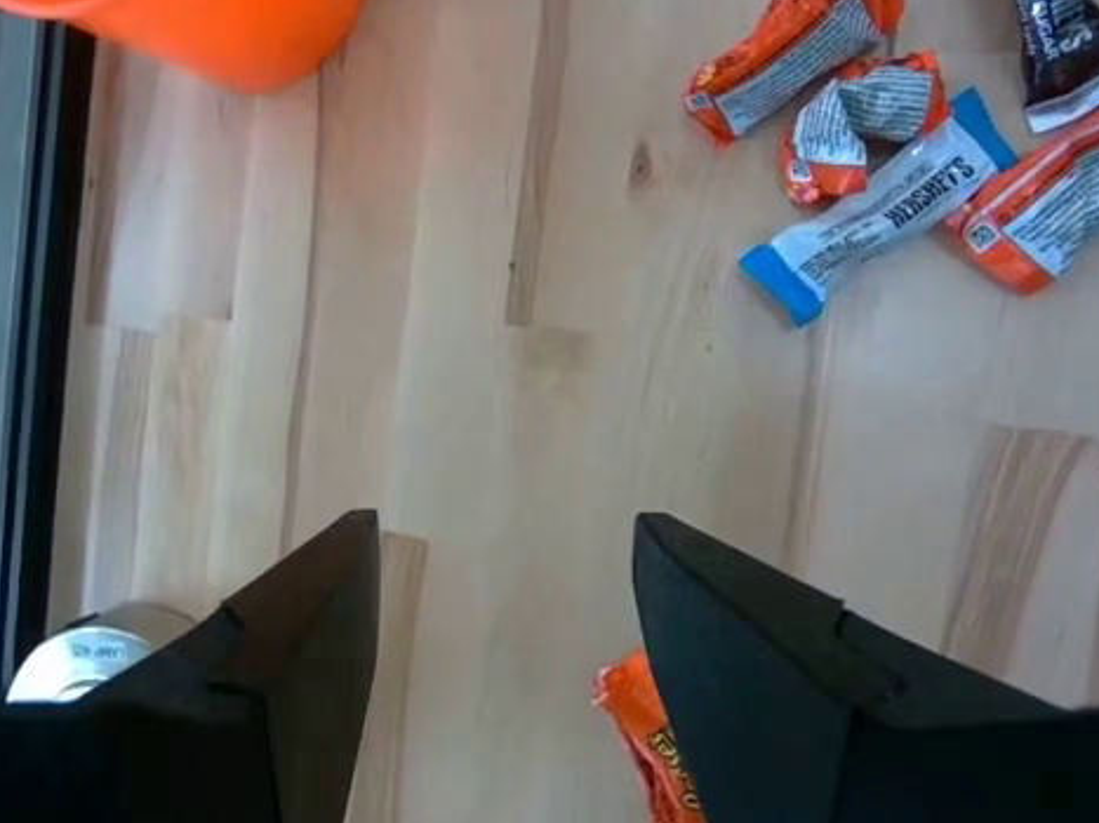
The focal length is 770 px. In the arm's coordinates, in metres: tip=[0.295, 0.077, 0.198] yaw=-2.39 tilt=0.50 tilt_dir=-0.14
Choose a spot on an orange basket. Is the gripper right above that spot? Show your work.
Orange basket: pixel (252, 31)
Spot straight below the gripper: (636, 473)
Error right in the image ≈ -0.135 m
Error up in the image ≈ 0.172 m
Image right, in the arm's axes = (cos(yaw), sin(yaw)) = (cos(-2.39), sin(-2.39)) = (-0.731, -0.683)
Image up, in the arm's axes = (-sin(yaw), cos(yaw)) = (0.683, -0.731)
Move = error right × image right + error up × image up = -0.135 × (-0.731, -0.683) + 0.172 × (0.683, -0.731) = (0.216, -0.034) m
Goal = tip + move = (0.295, 0.077) + (0.216, -0.034) = (0.511, 0.043) m
Length of the move = √(0.216² + (-0.034)²) = 0.219 m
Lined up (within 0.02 m)? 0.219 ≥ 0.02, so no
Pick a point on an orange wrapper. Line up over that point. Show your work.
Orange wrapper: pixel (629, 699)
Spot straight below the gripper: (636, 473)
Error right in the image ≈ -0.003 m
Error up in the image ≈ -0.085 m
Image right, in the arm's axes = (cos(yaw), sin(yaw)) = (cos(-2.39), sin(-2.39)) = (-0.731, -0.683)
Image up, in the arm's axes = (-sin(yaw), cos(yaw)) = (0.683, -0.731)
Move = error right × image right + error up × image up = -0.003 × (-0.731, -0.683) + (-0.085) × (0.683, -0.731) = (-0.056, 0.064) m
Goal = tip + move = (0.295, 0.077) + (-0.056, 0.064) = (0.239, 0.141) m
Length of the move = √((-0.056)² + 0.064²) = 0.085 m
Lined up to begin with (within 0.02 m)? 0.085 ≥ 0.02, so no
